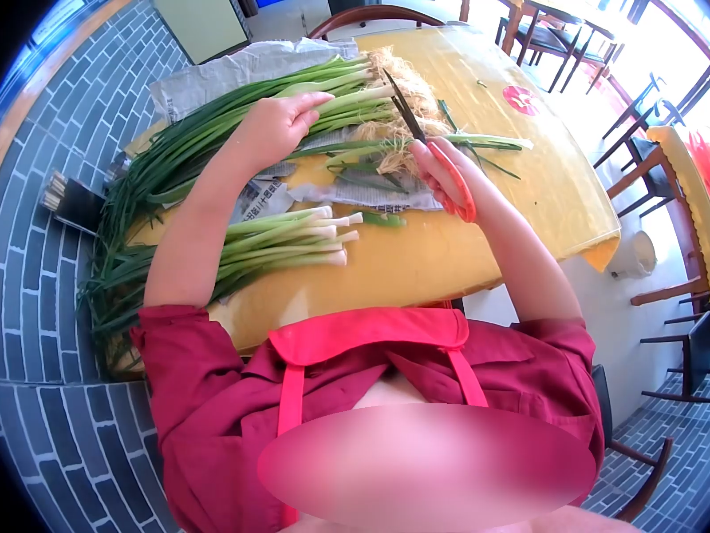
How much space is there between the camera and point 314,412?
0.193 meters

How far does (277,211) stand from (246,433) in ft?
1.112

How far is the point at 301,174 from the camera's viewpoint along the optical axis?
43.7cm

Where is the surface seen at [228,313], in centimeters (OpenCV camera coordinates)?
(-20.7, 7.6, 40.7)

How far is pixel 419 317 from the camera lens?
0.306 m

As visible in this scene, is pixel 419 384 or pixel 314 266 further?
pixel 314 266

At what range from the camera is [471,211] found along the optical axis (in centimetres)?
26.1

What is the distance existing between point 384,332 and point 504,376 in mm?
128

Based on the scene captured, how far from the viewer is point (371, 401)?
207 millimetres

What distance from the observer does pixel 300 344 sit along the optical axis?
0.864 feet

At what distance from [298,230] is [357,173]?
0.139 m

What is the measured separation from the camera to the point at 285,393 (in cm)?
20.4

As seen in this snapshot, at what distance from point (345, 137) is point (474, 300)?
0.755m

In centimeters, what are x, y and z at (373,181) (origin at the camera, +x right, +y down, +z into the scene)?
(2.7, -13.4, 41.5)

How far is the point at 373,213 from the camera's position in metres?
0.398

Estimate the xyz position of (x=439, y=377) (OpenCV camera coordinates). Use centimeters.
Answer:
(7.1, 9.5, 21.1)

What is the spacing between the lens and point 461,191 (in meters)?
0.254

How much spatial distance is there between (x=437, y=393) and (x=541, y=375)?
0.385 ft

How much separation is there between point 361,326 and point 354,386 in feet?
0.218
